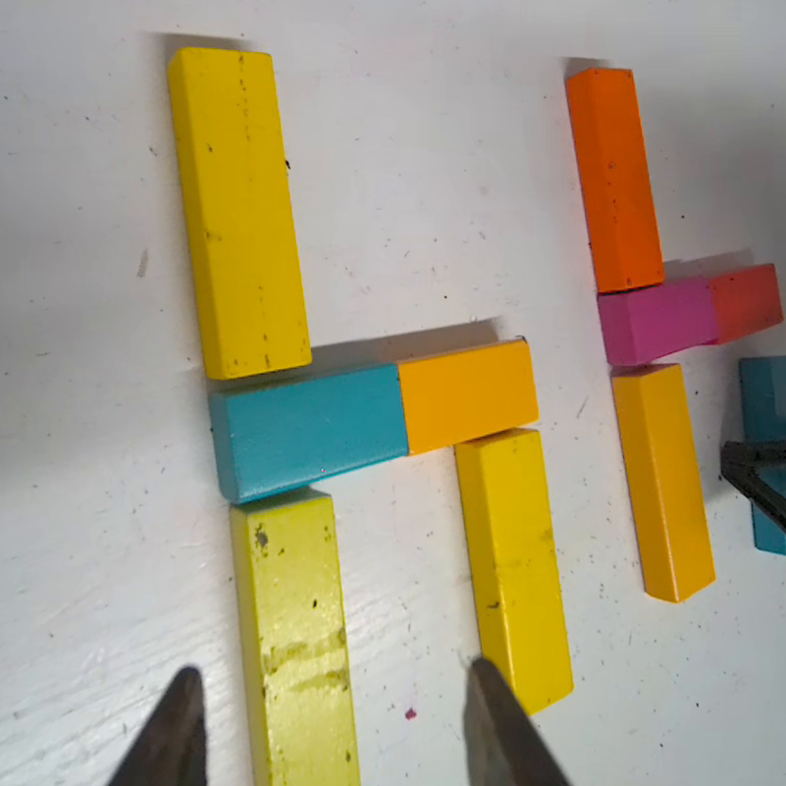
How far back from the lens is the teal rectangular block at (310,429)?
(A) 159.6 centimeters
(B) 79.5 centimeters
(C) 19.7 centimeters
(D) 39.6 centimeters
(C)
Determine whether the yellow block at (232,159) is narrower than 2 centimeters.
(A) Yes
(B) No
(B)
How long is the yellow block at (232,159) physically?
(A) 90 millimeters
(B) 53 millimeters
(A)
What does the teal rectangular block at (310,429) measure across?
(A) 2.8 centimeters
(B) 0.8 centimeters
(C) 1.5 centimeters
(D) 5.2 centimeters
(A)
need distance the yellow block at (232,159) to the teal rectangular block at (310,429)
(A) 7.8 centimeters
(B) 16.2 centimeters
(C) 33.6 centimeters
(A)
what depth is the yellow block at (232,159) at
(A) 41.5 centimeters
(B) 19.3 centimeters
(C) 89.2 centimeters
(B)
